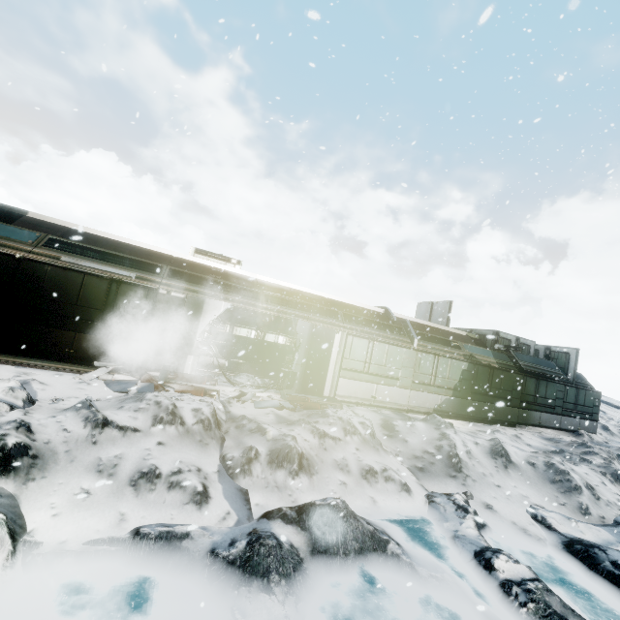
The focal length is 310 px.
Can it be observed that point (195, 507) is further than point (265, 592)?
Yes

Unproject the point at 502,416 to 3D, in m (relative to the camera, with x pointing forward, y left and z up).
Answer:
(15.85, -9.83, -5.42)

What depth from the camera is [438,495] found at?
765cm

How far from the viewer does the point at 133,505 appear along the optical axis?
4.81 metres

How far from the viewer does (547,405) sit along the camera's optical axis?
17.2 m

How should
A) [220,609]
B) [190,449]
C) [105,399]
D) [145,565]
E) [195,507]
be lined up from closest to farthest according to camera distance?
1. [220,609]
2. [145,565]
3. [195,507]
4. [190,449]
5. [105,399]

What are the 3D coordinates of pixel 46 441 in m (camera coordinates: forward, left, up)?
(5.08, 4.32, -2.15)

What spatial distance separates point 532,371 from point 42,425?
19076 millimetres

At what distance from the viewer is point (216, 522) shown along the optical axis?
4.99 metres

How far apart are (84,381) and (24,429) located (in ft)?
11.9

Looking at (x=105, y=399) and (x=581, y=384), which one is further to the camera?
(x=581, y=384)

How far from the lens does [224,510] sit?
524 centimetres

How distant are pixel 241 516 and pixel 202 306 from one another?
6611mm

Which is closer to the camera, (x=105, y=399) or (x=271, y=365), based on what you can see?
(x=105, y=399)

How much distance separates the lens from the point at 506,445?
1113cm

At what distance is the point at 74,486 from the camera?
4.74 metres

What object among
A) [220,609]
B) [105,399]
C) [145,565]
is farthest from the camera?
[105,399]

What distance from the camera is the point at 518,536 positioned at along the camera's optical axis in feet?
22.7

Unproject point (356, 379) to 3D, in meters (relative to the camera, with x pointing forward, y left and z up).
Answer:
(12.76, -1.89, -2.85)

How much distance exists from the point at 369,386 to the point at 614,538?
7697 millimetres

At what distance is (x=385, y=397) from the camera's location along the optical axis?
1327 centimetres

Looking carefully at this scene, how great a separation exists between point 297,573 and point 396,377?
9.98m

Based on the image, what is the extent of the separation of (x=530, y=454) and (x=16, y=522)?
1357 centimetres
